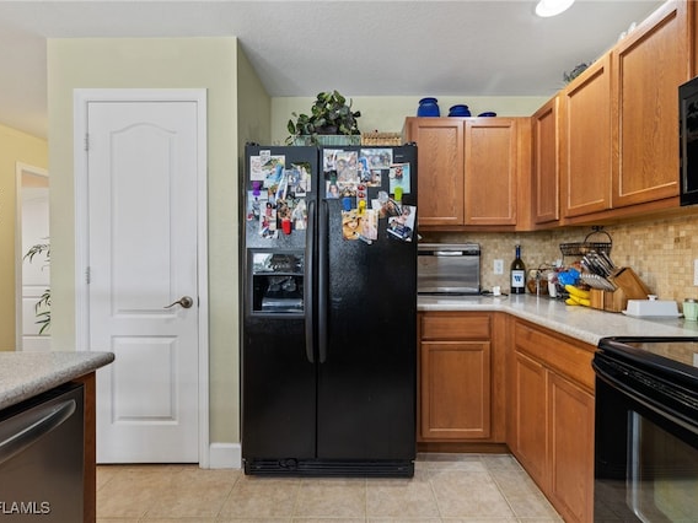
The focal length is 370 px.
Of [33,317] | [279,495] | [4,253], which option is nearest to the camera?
[279,495]

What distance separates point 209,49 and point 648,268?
105 inches

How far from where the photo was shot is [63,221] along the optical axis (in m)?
2.18

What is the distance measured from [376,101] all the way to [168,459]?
2776mm

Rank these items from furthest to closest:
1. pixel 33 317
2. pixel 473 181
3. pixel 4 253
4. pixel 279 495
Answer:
1. pixel 33 317
2. pixel 4 253
3. pixel 473 181
4. pixel 279 495

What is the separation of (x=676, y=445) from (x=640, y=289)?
3.88 feet

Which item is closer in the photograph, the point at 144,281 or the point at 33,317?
the point at 144,281

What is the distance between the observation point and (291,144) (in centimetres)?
236

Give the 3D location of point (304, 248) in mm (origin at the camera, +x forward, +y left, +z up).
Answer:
(1974, 234, 69)

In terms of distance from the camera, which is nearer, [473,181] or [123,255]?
[123,255]

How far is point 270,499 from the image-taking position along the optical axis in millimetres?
1868

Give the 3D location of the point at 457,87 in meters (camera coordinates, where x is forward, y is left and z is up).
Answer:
(2.72, -0.80, 1.27)

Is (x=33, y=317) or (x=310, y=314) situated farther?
(x=33, y=317)

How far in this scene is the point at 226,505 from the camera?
6.00 ft

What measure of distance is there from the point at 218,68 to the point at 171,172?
656 mm

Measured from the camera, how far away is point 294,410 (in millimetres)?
1996

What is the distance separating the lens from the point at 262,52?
7.51 feet

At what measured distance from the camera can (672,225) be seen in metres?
1.73

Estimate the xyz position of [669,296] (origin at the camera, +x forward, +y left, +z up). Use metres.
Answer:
(1.74, -1.53, -0.17)

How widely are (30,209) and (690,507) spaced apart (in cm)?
642

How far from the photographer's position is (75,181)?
2172 mm

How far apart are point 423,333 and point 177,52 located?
216 cm

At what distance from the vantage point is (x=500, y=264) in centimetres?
280
